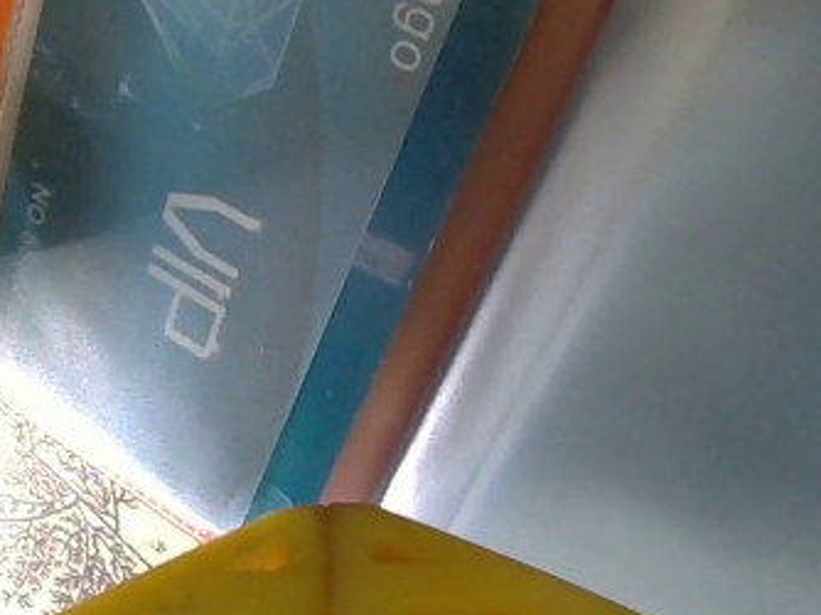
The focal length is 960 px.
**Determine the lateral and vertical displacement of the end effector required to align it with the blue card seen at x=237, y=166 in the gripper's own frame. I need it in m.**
left: 0.010; up: 0.029

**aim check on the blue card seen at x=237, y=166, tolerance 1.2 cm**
No.

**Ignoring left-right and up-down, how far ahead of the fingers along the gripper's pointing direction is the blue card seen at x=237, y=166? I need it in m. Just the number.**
0.029

